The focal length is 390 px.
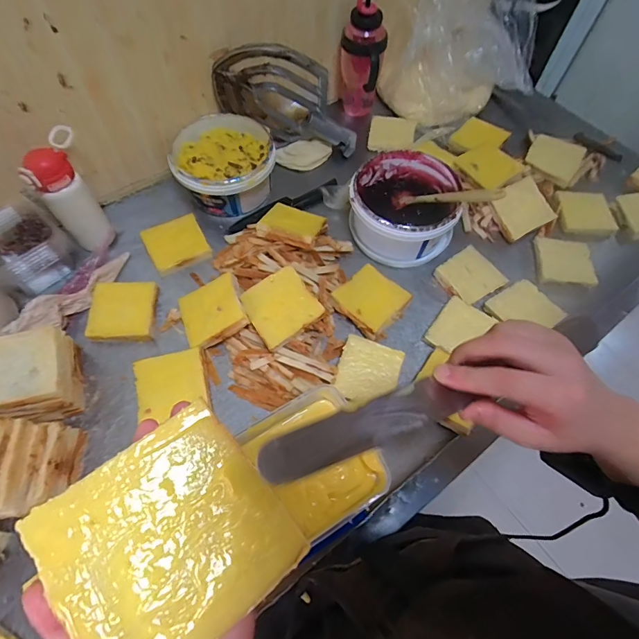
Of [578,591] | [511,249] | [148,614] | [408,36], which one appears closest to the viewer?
[148,614]

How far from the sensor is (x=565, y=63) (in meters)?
1.586

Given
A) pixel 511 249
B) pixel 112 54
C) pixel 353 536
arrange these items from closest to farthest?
pixel 353 536 < pixel 112 54 < pixel 511 249

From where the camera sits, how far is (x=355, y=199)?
700 millimetres

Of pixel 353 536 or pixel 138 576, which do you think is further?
pixel 353 536

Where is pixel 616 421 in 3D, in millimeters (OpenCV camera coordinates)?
(200, 69, 260)

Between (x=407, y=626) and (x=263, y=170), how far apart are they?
716mm

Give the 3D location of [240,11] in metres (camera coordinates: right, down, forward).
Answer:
(-0.146, -0.568, 0.713)

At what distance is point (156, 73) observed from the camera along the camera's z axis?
68.3 cm

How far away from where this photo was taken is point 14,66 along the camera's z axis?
0.575m

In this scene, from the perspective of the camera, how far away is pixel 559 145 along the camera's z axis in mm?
832

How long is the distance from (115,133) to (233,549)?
0.774 meters

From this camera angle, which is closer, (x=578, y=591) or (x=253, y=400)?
(x=578, y=591)

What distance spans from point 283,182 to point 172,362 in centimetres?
53.1

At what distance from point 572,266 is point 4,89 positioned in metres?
1.022

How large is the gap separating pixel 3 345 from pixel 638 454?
75.0 cm

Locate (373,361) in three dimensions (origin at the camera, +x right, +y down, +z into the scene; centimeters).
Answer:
(9.2, 7.1, 65.1)

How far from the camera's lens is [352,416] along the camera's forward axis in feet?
0.762

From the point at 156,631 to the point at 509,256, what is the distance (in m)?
0.799

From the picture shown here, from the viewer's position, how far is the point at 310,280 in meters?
0.704

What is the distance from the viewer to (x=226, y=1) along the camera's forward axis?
68.8 cm

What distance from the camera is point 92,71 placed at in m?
0.632

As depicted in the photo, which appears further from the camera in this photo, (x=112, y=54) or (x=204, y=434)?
(x=112, y=54)
